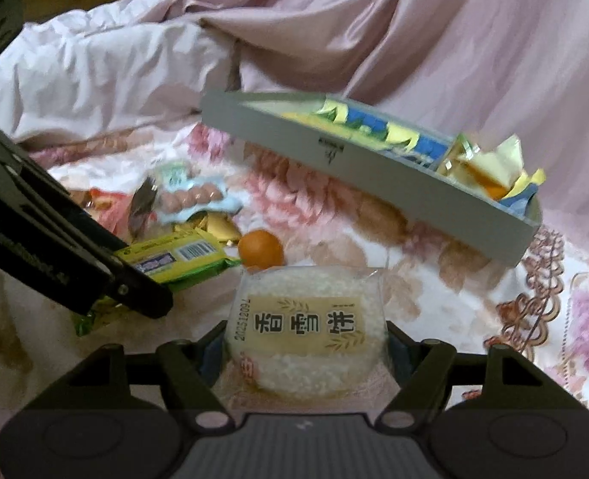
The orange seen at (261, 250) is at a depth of 225 mm.
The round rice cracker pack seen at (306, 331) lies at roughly 121 mm from the camera.
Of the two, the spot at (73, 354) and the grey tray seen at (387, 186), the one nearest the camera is the spot at (73, 354).
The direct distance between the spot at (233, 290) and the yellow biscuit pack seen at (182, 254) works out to 53 mm.
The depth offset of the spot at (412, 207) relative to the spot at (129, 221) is -33 mm.
